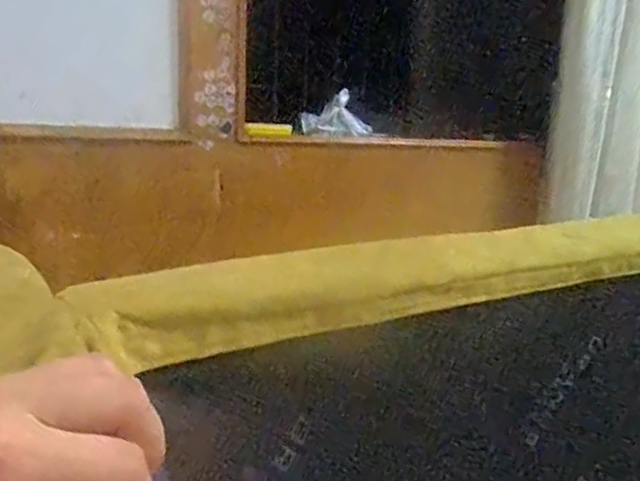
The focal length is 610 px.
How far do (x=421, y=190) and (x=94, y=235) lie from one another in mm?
704

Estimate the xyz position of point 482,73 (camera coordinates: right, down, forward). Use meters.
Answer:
(0.383, -0.394, 1.437)

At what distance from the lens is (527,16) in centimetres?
139.0

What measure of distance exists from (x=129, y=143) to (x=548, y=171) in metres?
0.906

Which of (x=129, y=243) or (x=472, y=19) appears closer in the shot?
(x=129, y=243)

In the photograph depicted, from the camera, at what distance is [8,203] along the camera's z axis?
1.027m

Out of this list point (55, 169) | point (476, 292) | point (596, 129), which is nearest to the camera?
point (476, 292)

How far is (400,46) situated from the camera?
1.422 m

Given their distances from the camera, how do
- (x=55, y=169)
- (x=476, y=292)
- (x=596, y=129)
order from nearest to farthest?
1. (x=476, y=292)
2. (x=55, y=169)
3. (x=596, y=129)

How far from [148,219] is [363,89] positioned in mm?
617

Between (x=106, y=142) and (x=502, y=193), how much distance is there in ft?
2.848

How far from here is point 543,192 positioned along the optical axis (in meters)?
1.395

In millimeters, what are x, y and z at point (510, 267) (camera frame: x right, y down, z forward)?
(202, 28, 647)

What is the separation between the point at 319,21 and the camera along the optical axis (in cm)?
135.1

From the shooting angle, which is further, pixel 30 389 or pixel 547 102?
pixel 547 102

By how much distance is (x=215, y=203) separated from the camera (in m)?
1.179

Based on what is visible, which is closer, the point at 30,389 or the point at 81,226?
the point at 30,389

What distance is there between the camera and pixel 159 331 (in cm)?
44.3

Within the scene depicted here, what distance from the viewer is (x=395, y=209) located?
1.376 meters

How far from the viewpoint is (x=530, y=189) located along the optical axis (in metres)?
1.421

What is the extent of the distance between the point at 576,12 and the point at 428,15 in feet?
1.037

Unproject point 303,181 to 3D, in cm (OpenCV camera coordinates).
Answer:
(-3.5, -12.3, 128.3)

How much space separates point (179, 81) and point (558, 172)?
0.841m
